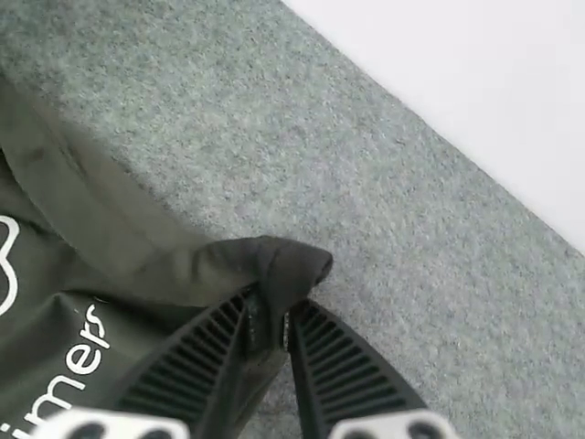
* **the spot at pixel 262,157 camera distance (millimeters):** 263
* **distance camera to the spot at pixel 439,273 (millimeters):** 300
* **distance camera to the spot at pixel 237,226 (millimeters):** 241
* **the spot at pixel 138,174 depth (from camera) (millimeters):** 225
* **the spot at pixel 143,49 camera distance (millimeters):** 249
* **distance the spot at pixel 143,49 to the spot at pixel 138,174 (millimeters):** 81
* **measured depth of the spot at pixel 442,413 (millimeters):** 264
